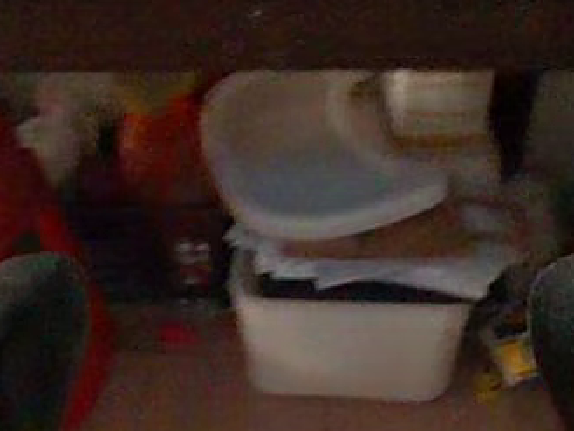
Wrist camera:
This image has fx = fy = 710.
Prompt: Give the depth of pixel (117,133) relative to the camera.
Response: Roughly 101 centimetres

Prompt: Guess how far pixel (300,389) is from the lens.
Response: Roughly 95 centimetres

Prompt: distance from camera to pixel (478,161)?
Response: Roughly 96 centimetres

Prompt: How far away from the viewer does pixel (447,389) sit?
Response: Roughly 105 centimetres

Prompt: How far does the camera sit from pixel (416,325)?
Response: Roughly 84 centimetres

